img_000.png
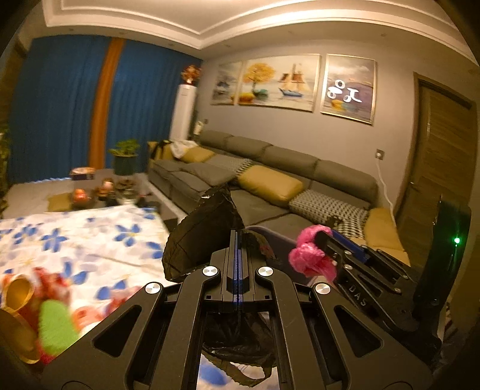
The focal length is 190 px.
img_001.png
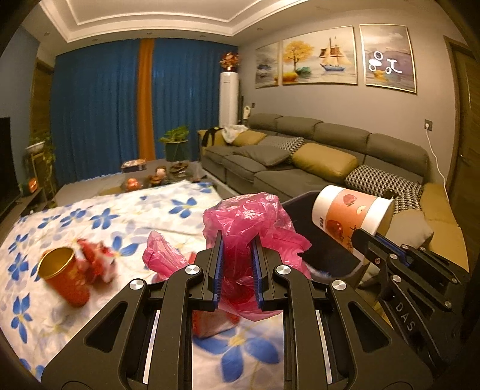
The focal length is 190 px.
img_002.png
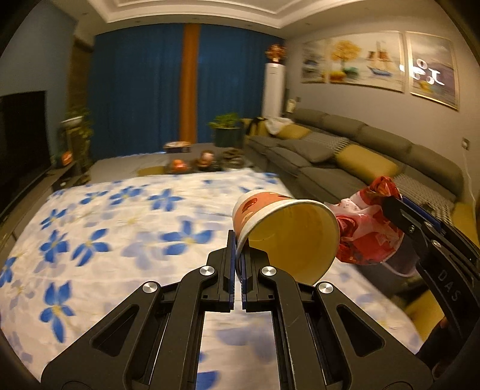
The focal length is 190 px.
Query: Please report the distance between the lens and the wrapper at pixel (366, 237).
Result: The wrapper at pixel (366, 237) sits about 0.13 m away.
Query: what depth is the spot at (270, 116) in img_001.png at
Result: It's about 2.52 m away.
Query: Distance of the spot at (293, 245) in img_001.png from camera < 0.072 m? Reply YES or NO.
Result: NO
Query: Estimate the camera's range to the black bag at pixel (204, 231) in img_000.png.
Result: Approximately 0.13 m.
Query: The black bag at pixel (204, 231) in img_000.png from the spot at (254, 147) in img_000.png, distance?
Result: I'd say 2.14 m.
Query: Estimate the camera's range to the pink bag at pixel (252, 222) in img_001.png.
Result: Its depth is about 0.11 m.
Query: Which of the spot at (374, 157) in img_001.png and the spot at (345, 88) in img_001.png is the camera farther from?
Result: The spot at (345, 88) in img_001.png, it's more distant.
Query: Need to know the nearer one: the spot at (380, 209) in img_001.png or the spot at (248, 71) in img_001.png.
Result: The spot at (380, 209) in img_001.png.
